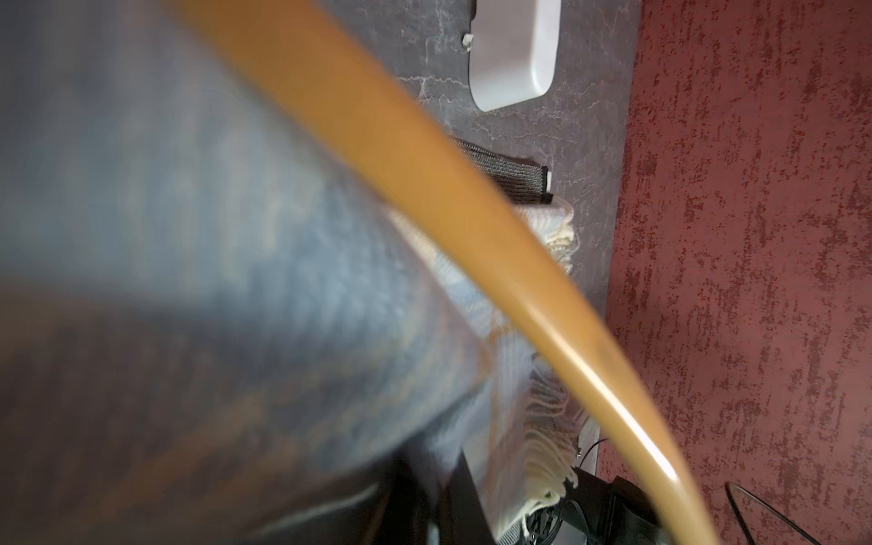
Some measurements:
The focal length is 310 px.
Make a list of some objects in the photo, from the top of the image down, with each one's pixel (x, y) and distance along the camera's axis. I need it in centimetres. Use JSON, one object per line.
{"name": "white plastic box", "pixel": [512, 53], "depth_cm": 17.3}
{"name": "dark gray woven cloth", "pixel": [522, 181], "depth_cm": 24.8}

